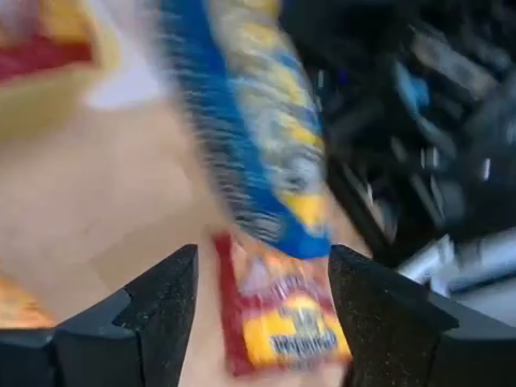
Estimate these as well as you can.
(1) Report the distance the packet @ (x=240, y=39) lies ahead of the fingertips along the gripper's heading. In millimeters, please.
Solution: 54 mm.
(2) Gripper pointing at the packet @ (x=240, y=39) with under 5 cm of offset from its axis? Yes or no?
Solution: No.
